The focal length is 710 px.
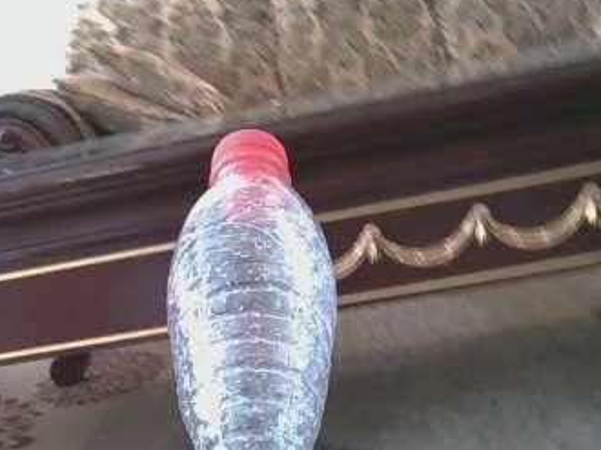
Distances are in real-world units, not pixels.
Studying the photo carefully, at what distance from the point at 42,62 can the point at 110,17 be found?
0.484 m

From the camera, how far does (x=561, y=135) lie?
0.737 m

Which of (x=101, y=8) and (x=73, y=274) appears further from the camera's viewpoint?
(x=101, y=8)

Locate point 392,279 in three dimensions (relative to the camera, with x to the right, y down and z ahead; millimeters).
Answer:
(96, 60, 772)

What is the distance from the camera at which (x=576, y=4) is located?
2.433 m

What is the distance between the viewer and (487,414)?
112.1cm

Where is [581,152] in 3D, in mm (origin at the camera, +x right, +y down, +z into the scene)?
(272, -68, 742)

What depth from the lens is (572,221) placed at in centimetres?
76.1

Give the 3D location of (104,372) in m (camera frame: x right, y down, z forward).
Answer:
(-0.450, 0.338, 1.578)

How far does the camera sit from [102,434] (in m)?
1.262

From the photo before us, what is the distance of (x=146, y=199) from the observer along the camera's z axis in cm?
73.8

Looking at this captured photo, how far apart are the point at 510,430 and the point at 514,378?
18.4cm

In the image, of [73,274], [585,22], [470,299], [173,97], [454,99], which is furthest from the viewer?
[585,22]

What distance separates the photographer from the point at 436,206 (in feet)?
2.472

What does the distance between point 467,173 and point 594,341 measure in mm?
728

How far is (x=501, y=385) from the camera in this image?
47.52 inches

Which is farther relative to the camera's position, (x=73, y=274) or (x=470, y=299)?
(x=470, y=299)

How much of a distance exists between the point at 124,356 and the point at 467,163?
1152mm

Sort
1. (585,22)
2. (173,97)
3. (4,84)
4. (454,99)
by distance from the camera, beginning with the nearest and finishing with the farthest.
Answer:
(454,99), (173,97), (585,22), (4,84)

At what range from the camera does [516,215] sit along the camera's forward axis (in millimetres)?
758

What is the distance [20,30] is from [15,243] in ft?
7.623

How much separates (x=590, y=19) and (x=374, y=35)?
0.668m

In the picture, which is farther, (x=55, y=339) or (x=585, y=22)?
(x=585, y=22)
